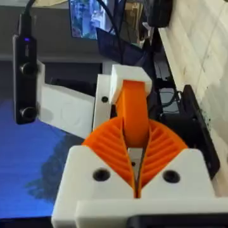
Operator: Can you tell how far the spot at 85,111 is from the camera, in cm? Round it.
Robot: The depth is 29 cm.
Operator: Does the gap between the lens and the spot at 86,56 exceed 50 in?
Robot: yes
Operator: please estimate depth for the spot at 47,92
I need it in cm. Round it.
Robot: 31 cm.
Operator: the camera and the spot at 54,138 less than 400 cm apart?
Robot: yes
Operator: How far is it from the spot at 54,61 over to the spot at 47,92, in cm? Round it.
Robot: Straight line: 255 cm.
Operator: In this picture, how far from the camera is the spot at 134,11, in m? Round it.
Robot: It's roughly 1.58 m from the lens.
